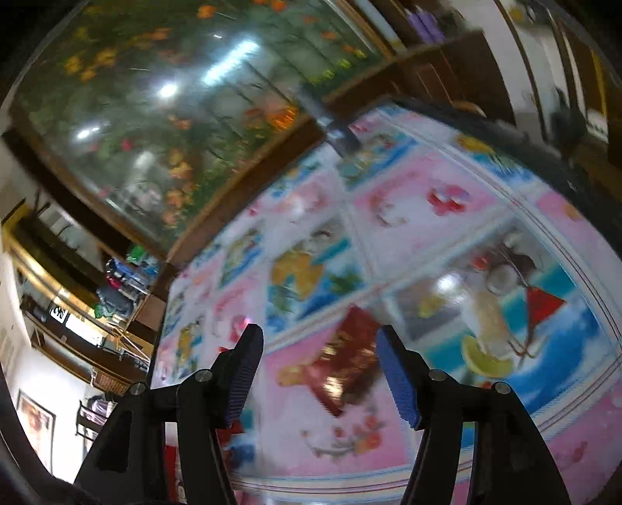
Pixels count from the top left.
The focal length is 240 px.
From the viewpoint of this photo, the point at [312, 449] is one hundred forty-three millimetres away.
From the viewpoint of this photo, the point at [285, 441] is one hundred sixty millimetres away.
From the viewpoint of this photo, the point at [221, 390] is sixty-nine millimetres away.
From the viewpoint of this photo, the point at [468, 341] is one hundred twenty-three millimetres away.
